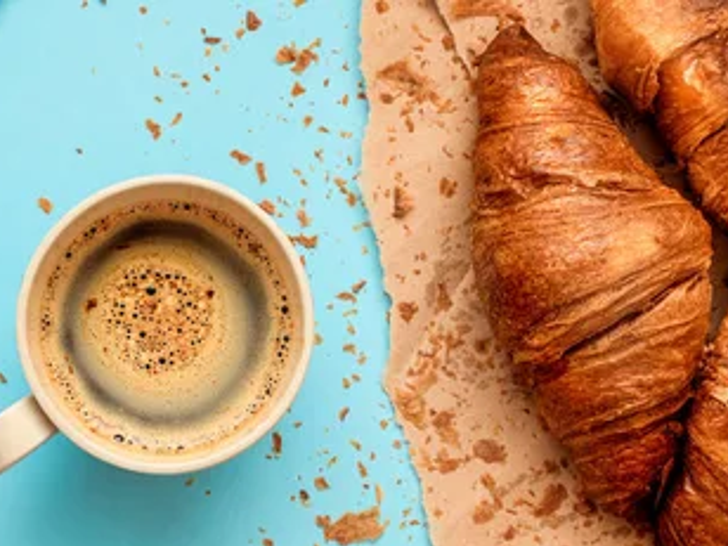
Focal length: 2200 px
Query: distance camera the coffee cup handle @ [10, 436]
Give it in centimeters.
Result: About 69.1 cm.
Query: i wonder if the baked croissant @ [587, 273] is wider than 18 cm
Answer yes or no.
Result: No.
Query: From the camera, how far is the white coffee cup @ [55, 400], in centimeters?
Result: About 70.7 cm.
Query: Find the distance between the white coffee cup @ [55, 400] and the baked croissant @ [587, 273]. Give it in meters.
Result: About 0.179 m.
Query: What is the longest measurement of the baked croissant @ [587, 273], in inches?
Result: About 6.4 in.
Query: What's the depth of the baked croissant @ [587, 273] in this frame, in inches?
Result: About 28.3 in.
